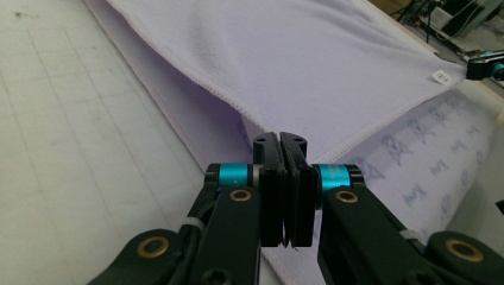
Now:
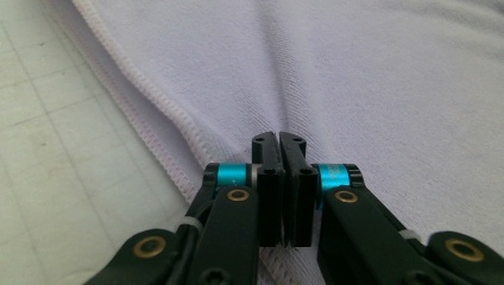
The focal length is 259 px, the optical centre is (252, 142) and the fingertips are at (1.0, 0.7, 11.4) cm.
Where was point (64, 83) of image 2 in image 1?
[112, 78]
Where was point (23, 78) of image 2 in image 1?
[81, 70]
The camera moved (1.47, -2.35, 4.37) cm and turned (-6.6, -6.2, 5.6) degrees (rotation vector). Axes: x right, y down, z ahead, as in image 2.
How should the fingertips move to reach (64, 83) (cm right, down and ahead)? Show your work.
In image 1: (112, 78)
Lens distortion: small
Without the rotation = (112, 78) rotated by (6.6, 6.2, -5.6) degrees = (136, 62)
Shift in x = 136 − 64 = 72 px
Pixels from centre = 136 − 252 = -116 px
Depth = (focal length × move right − pixels from centre × move ahead) ÷ shift = (259 × 1.47 − (-116) × 4.37) ÷ 72 = (380.73 − (-506.92)) ÷ 72 = 887.65 ÷ 72 = 12.3 cm
Right of the camera = (x − centre x) × depth ÷ focal length = (64 − 252) × 12.3 ÷ 259 = -8.9 cm
Down from the camera = (y − centre y) × depth ÷ focal length = (83 − 142) × 12.3 ÷ 259 = -2.8 cm
Offset = (right, down, depth) − fingertips = (-8.9, -2.8, 12.3) − (1.0, 0.7, 11.4) = (-9.9, -3.5, 0.9) cm
Between the fingers? no
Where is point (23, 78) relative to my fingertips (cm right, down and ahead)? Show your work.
In image 1: (81, 70)
Lens distortion: small
Without the rotation = (81, 70) rotated by (6.6, 6.2, -5.6) degrees = (106, 58)
Shift in x = 106 − 23 = 83 px
Pixels from centre = 106 − 252 = -146 px
Depth = (focal length × move right − pixels from centre × move ahead) ÷ shift = (259 × 1.47 − (-146) × 4.37) ÷ 83 = (380.73 − (-638.02)) ÷ 83 = 1018.75 ÷ 83 = 12.3 cm
Right of the camera = (x − centre x) × depth ÷ focal length = (23 − 252) × 12.3 ÷ 259 = -10.9 cm
Down from the camera = (y − centre y) × depth ÷ focal length = (78 − 142) × 12.3 ÷ 259 = -3.0 cm
Offset = (right, down, depth) − fingertips = (-10.9, -3.0, 12.3) − (1.0, 0.7, 11.4) = (-11.9, -3.7, 0.9) cm
Between the fingers? no
